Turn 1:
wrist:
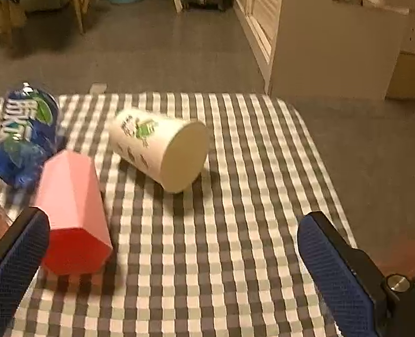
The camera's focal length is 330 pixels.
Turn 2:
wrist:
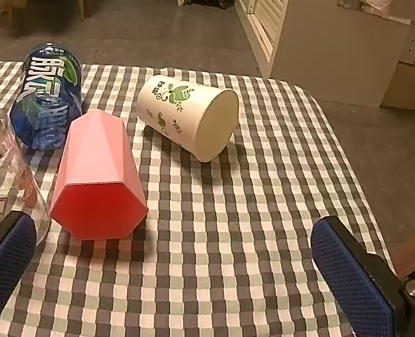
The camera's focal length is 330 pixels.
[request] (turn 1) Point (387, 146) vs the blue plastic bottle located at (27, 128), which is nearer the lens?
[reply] The blue plastic bottle located at (27, 128)
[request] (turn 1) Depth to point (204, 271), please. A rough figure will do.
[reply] About 266mm
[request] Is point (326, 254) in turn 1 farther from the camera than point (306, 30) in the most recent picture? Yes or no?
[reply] No
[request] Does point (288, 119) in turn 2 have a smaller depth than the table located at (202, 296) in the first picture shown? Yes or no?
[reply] No
